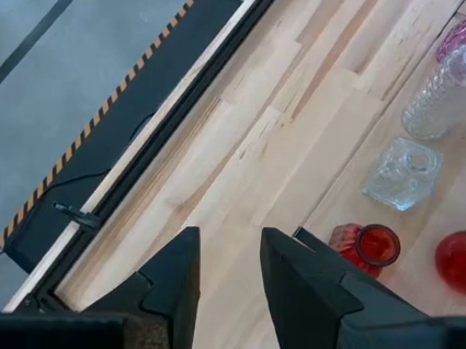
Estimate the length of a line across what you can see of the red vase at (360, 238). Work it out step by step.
Physical size ≈ 6.3 cm
Edge pixels: (342, 226), (394, 262)
Size in the image = √((394 − 342)² + (262 − 226)²) = 63 px
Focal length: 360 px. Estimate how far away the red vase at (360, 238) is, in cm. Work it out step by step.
Distance = focal length × physical size / size in the image = 360 × 6.3 / 63 = 36.0 cm
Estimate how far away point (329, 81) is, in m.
0.53
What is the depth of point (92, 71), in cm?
167.1
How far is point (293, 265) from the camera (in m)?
0.08
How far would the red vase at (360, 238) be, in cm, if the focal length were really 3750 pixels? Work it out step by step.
Distance = focal length × physical size / size in the image = 3750 × 6.3 / 63 = 375.0 cm
